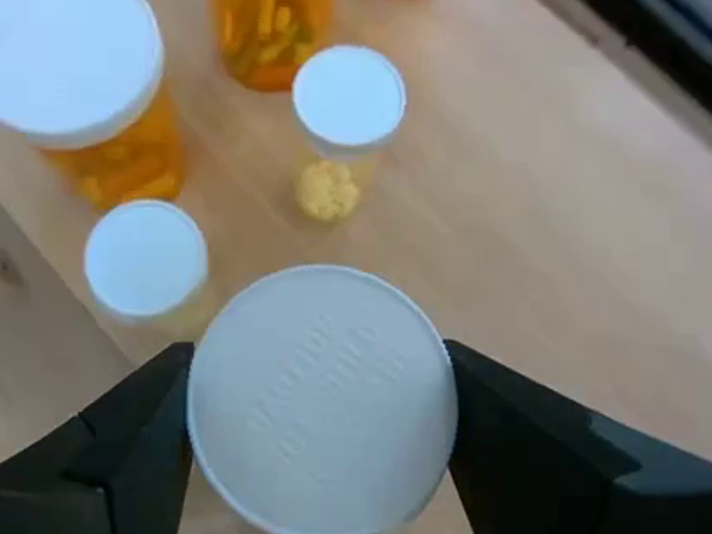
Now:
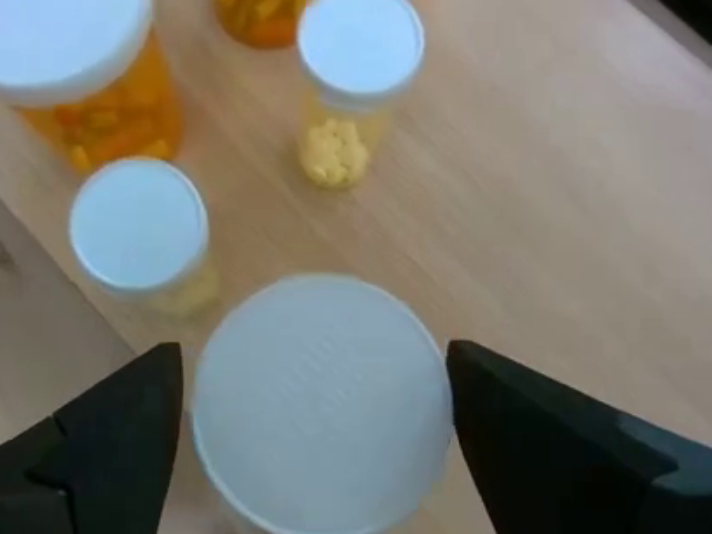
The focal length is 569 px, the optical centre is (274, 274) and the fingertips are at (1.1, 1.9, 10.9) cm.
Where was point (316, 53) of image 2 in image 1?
[308, 109]
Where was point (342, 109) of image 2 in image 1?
[332, 157]
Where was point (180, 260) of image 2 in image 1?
[182, 292]
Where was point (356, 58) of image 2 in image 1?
[346, 113]
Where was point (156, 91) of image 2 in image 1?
[163, 131]
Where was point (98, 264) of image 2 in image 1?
[108, 293]
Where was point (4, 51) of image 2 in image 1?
[30, 102]
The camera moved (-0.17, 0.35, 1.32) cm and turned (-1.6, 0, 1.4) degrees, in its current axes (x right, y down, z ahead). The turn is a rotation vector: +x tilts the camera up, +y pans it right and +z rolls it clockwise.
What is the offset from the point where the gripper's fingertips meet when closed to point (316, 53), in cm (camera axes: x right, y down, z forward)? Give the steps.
Same point in image 1: (308, 109)
Lens distortion: small
Without the rotation = (308, 109) rotated by (1.6, 0, -1.4) degrees = (304, 91)
Disparity in y = 91 - 53 = 38 px
Pixels from centre = 91 - 274 = -183 px
Depth = (focal length × move down - pixels from centre × move ahead) / disparity = (569 × 0.35 - (-183) × 1.32) / 38 = (199.15 - (-241.56)) / 38 = 440.71 / 38 = 11.6 cm
Right of the camera = (x - centre x) × depth / focal length = (316 - 274) × 11.6 / 569 = 0.9 cm
Down from the camera = (y - centre y) × depth / focal length = (53 - 274) × 11.6 / 569 = -4.5 cm
From the fingertips = (right, down, depth) - fingertips = (0.9, -4.5, 11.6) - (1.1, 1.9, 10.9) = (-0.2, -6.4, 0.7) cm
Would closing now pinch that exact spot? no
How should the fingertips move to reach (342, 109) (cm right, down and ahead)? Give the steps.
Same point in image 1: (332, 157)
Lens distortion: small
Without the rotation = (332, 157) rotated by (1.6, 0, -1.4) degrees = (329, 139)
Disparity in y = 139 - 109 = 30 px
Pixels from centre = 139 - 274 = -135 px
Depth = (focal length × move down - pixels from centre × move ahead) / disparity = (569 × 0.35 - (-135) × 1.32) / 30 = (199.15 - (-178.2)) / 30 = 377.35 / 30 = 12.6 cm
Right of the camera = (x - centre x) × depth / focal length = (342 - 274) × 12.6 / 569 = 1.5 cm
Down from the camera = (y - centre y) × depth / focal length = (109 - 274) × 12.6 / 569 = -3.7 cm
From the fingertips = (right, down, depth) - fingertips = (1.5, -3.7, 12.6) - (1.1, 1.9, 10.9) = (0.4, -5.6, 1.7) cm
Would closing now pinch that exact spot? no
